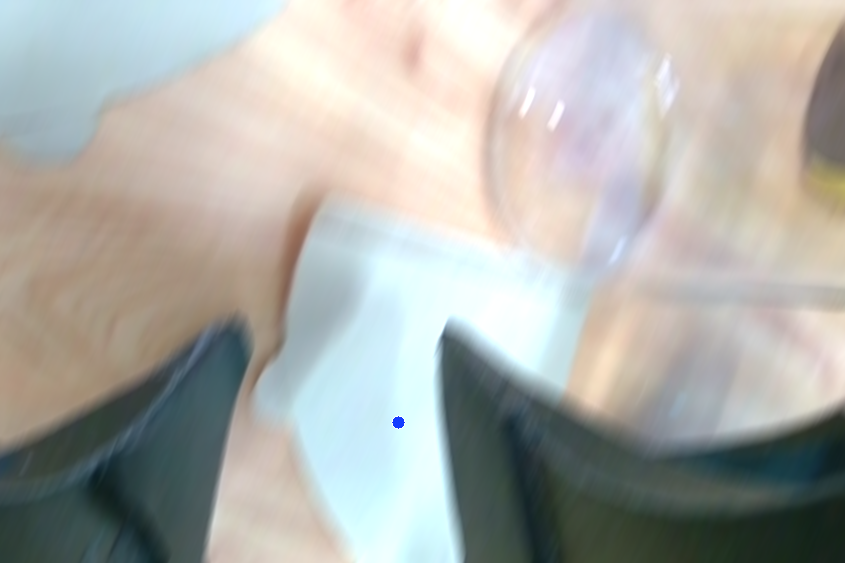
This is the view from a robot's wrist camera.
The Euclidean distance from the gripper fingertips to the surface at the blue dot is 4.9 centimetres.
